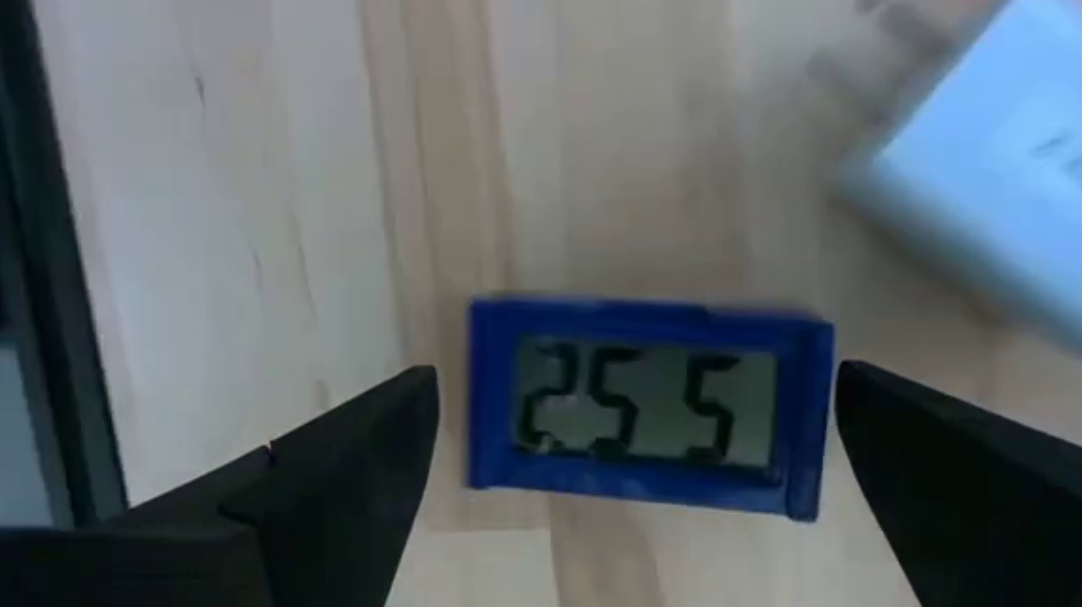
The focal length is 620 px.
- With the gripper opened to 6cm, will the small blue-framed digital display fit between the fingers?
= Yes
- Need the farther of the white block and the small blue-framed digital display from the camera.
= small blue-framed digital display
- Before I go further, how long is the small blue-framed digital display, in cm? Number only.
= 6.4
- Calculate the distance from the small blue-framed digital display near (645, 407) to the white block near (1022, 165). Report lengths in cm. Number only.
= 6.9
